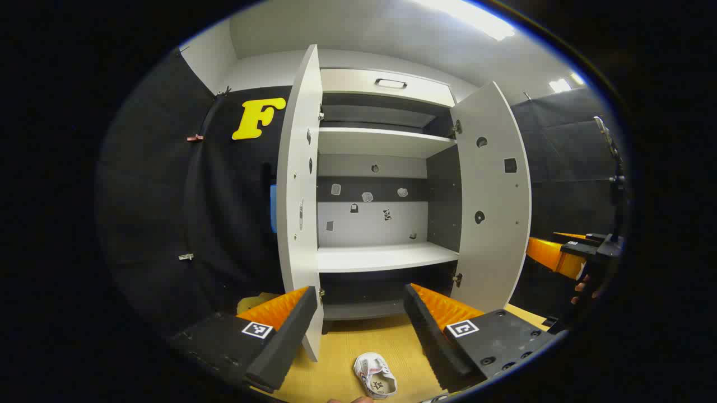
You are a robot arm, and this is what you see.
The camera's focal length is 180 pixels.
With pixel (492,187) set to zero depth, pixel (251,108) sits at 39.8 cm.
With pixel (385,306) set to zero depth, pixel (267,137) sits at 29.9 cm.
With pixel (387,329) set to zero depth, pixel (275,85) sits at 34.8 cm.
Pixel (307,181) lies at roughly 35.4 cm from the camera.
